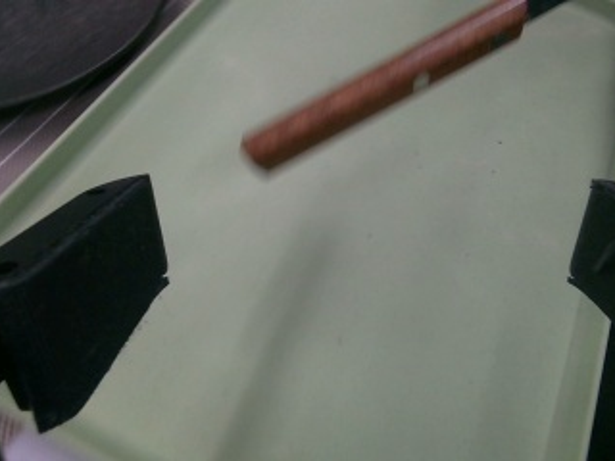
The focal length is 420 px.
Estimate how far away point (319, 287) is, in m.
0.19
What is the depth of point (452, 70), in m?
0.14
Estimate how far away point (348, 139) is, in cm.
22.9
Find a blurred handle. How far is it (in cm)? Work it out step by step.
Pixel: (385, 81)
Edge pixels: (377, 63), (398, 102)
Size in the image = √((398 − 377)² + (102 − 63)²) = 44 px
Actual size ≈ 1.4 cm
Distance from the camera = focal length × actual size / size in the image = 420 × 1.4 / 44 = 13.4 cm
